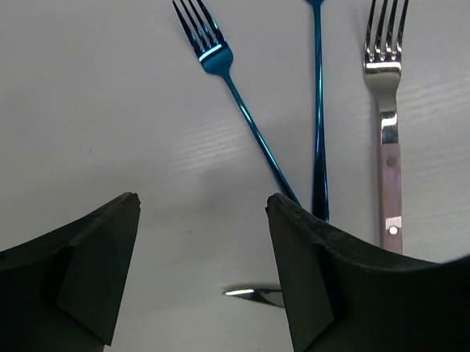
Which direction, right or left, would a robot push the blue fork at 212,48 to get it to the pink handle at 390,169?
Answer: Right.
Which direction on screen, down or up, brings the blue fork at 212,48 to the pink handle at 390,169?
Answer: Down.
